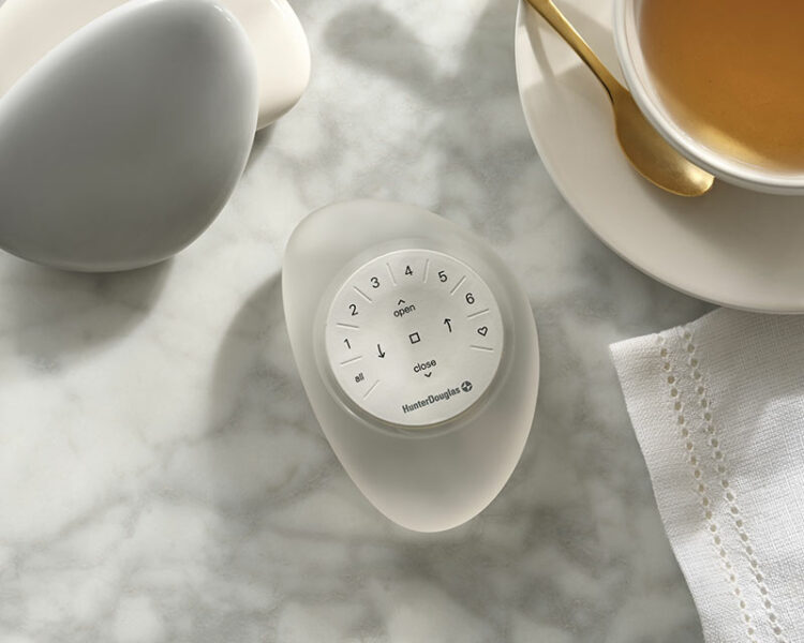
the frosted white remote control at (412, 358) length estimate: 9.4 cm
the circular button pad at (415, 338) physical width: 4.9 cm
width of the frosted white remote control at (412, 358) in scene: 6.7 cm
the circular button pad at (415, 338) camera range: 44.6 cm
